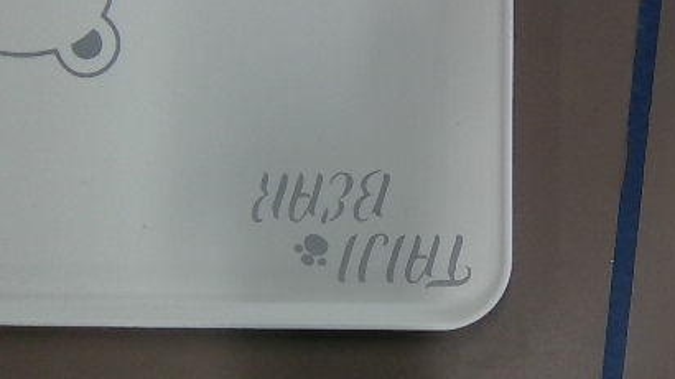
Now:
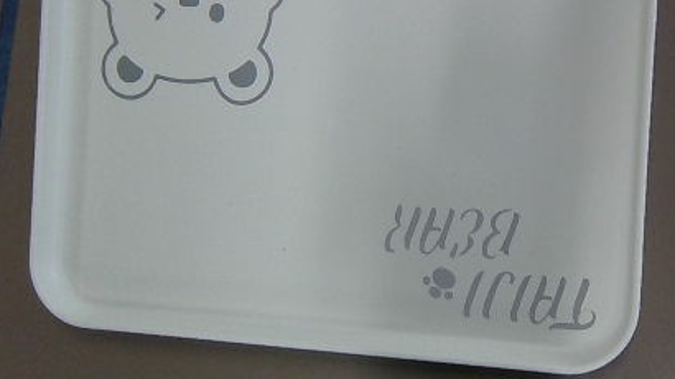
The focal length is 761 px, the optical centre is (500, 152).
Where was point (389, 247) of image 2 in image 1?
[257, 217]
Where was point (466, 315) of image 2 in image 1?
[341, 280]
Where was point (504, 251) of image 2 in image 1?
[376, 213]
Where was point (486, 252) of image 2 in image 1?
[358, 216]
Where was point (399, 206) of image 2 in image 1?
[265, 175]
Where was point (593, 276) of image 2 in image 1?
[466, 232]
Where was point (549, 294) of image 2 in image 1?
[423, 252]
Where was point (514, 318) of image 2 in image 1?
[390, 280]
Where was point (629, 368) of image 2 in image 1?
[506, 319]
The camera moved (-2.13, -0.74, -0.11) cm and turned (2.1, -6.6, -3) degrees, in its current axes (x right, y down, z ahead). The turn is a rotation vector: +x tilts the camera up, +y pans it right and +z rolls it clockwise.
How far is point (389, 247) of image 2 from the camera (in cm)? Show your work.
In image 1: (257, 217)
Lens distortion: small
With the camera's turn undone = (257, 217) rotated by (-2.1, 6.6, 3) degrees = (346, 233)
Disparity in x = 346 - 389 = -43 px
Pixels from centre = 346 - 500 = -154 px
Depth = (focal length * move right - pixels from centre * move ahead) / disparity = (761 * (-2.13) - (-154) * (-0.11)) / (-43) = (-1620.93 - 16.94) / (-43) = -1637.87 / (-43) = 38.1 cm
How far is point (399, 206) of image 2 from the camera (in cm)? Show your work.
In image 1: (265, 175)
Lens distortion: small
With the camera's turn undone = (265, 175) rotated by (-2.1, 6.6, 3) degrees = (356, 192)
Disparity in x = 356 - 399 = -43 px
Pixels from centre = 356 - 500 = -144 px
Depth = (focal length * move right - pixels from centre * move ahead) / disparity = (761 * (-2.13) - (-144) * (-0.11)) / (-43) = (-1620.93 - 15.84) / (-43) = -1636.77 / (-43) = 38.1 cm
